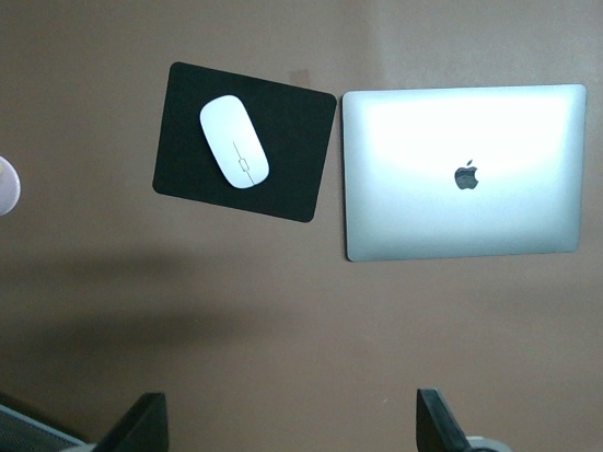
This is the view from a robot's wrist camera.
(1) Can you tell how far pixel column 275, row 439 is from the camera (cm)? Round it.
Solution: 58 centimetres
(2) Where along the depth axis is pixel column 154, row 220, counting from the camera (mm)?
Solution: 549 millimetres
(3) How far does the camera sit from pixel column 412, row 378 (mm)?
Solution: 566 millimetres
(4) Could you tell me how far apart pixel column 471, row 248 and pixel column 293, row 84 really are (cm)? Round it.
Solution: 30 centimetres
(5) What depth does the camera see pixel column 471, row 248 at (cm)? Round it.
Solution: 54 centimetres
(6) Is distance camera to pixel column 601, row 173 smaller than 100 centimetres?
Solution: Yes
